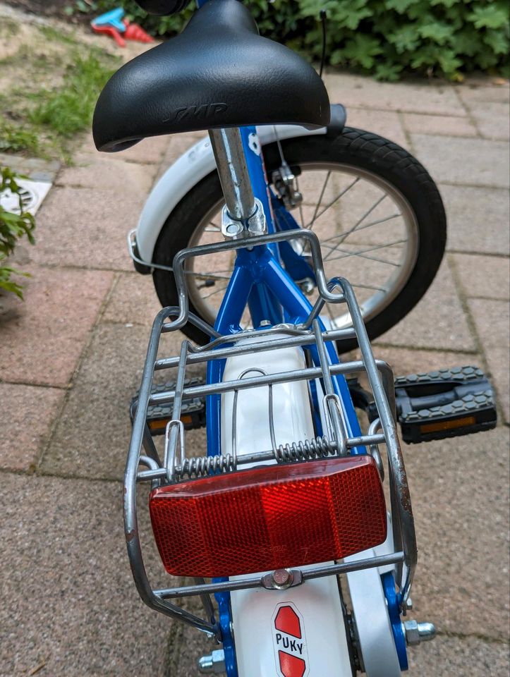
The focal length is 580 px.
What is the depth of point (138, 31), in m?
4.000
